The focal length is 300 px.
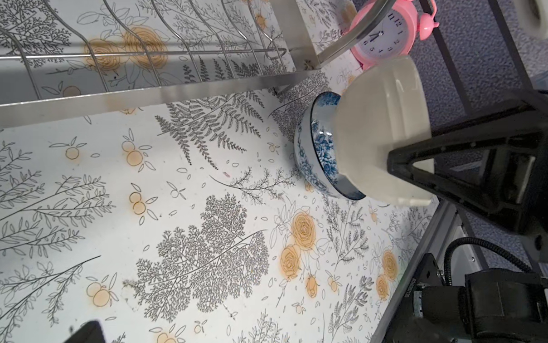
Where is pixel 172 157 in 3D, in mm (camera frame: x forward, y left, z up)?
(256, 87, 12)

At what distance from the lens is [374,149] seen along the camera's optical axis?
0.718ft

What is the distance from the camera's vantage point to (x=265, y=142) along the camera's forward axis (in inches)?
13.39

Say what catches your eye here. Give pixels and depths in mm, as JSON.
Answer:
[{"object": "blue-and-white bowl", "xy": [312, 152], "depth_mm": 309}]

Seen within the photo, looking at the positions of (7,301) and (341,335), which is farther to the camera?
(341,335)

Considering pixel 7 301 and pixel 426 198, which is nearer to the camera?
pixel 7 301

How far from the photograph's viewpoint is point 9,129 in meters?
0.18

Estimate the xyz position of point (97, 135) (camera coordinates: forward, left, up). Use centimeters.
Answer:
(21.6, 13.2, 2.5)

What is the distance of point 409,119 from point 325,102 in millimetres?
118

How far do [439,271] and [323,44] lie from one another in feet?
1.31

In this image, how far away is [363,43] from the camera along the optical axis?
0.54 metres

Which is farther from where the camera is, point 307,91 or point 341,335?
point 307,91

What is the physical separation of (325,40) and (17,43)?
0.41m

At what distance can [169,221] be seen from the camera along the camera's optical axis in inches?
9.49

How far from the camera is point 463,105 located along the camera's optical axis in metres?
0.64

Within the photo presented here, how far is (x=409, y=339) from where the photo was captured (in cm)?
9.4

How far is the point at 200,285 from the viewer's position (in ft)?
0.81

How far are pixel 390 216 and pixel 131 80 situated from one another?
413 mm
